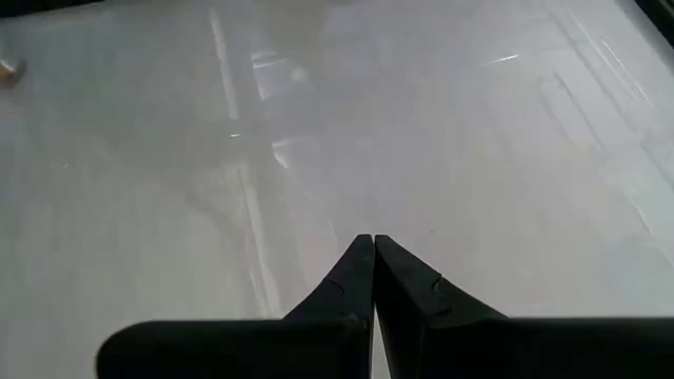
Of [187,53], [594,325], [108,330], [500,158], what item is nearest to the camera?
[594,325]

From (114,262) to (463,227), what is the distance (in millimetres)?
301

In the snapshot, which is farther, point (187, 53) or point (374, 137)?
point (187, 53)

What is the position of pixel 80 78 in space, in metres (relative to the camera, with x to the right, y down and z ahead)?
(-0.277, -0.119, 0.360)

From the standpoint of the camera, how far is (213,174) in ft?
1.042

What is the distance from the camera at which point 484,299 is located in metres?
0.276

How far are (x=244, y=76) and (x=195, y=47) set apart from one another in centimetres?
7.1

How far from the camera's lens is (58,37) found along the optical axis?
1.251 feet

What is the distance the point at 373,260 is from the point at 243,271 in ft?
0.735

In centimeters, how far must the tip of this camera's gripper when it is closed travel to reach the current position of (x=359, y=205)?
19.7

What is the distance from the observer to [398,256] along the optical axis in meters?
0.088

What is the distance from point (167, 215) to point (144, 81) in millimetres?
157

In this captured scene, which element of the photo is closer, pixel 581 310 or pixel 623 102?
pixel 581 310

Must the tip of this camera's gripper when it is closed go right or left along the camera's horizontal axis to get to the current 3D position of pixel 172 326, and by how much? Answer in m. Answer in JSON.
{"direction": "left", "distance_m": 0.028}

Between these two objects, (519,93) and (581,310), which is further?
(519,93)

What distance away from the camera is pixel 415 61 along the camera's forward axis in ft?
1.203

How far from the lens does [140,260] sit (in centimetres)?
28.8

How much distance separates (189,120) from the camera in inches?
13.37

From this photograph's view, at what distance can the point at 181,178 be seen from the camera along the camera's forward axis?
1.037 ft

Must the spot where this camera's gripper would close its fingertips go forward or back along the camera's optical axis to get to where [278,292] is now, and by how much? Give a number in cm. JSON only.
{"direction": "forward", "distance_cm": 16.9}

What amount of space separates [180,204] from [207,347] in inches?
11.83

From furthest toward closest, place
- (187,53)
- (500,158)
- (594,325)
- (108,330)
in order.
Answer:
(187,53), (500,158), (108,330), (594,325)

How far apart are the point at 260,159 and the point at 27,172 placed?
8.63 inches

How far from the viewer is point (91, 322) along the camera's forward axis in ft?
0.885

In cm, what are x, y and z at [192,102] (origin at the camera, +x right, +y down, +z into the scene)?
(-15.1, -9.0, 34.8)

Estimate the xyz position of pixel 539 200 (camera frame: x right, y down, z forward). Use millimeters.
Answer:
(180, 9, 307)

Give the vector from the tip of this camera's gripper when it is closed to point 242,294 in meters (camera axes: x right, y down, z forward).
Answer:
(-0.090, 0.066, 0.169)
